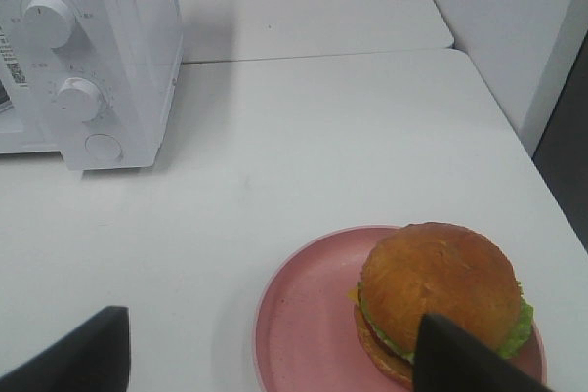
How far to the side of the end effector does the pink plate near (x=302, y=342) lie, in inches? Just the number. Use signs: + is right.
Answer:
0.9
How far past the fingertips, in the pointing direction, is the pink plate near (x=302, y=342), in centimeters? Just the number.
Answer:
22.2
